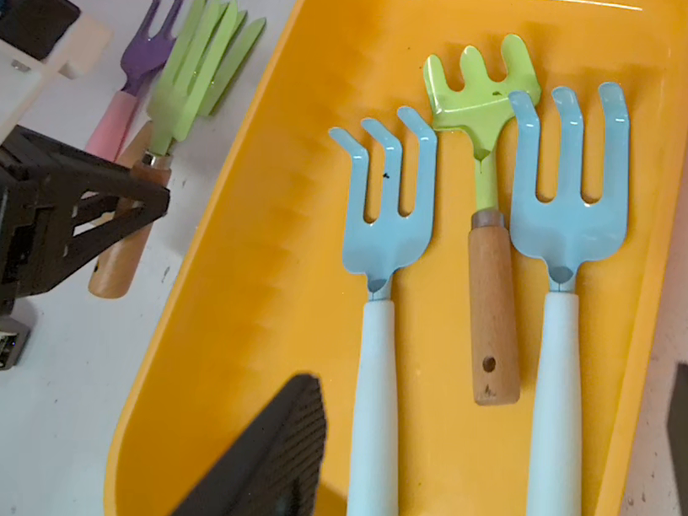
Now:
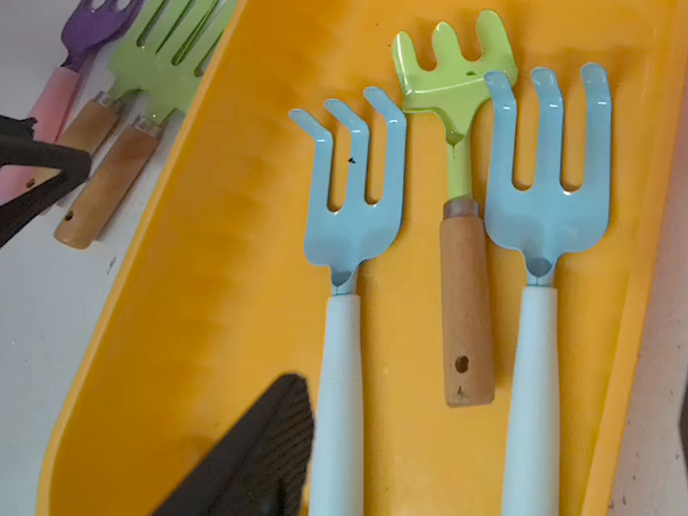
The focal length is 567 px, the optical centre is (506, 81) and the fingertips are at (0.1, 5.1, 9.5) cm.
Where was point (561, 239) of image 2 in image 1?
[581, 248]
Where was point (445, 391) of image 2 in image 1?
[473, 390]
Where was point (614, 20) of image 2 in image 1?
[630, 42]
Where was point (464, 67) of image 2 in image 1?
[490, 88]
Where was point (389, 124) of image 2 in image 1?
[421, 141]
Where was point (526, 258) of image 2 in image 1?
[549, 266]
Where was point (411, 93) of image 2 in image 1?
[440, 112]
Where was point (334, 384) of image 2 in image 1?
[370, 383]
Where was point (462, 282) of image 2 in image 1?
[489, 288]
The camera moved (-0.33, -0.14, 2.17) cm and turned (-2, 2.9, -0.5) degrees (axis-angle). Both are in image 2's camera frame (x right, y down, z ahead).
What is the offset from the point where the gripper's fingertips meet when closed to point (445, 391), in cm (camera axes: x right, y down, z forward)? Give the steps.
Match in image 1: (473, 390)
Lens distortion: small, but non-square pixels can throw off triangulation
Depth ≈ 25.8 cm
Right of the camera ≈ -2.8 cm
Down from the camera ≈ 13.2 cm
From the fingertips = (right, down, depth) − fingertips = (-2.8, 13.2, 25.8) − (0.1, 5.1, 9.5) = (-2.9, 8.1, 16.3) cm
Between the fingers? no
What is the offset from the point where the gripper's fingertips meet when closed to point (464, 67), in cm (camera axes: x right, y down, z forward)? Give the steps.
Match in image 1: (490, 88)
Lens distortion: small
Corrected for the turn = (490, 88) rotated by (2, -2.9, 0.5) degrees = (461, 68)
Parallax in x = 461 − 464 = -3 px, too small to triangulate
Depth ≈ 32.8 cm
Right of the camera = (x − centre x) × depth / focal length = (464 − 506) × 32.8 / 567 = -2.4 cm
Down from the camera = (y − centre y) × depth / focal length = (67 − 81) × 32.8 / 567 = -0.8 cm
From the fingertips = (right, down, depth) − fingertips = (-2.4, -0.8, 32.8) − (0.1, 5.1, 9.5) = (-2.5, -5.9, 23.3) cm
Between the fingers? no
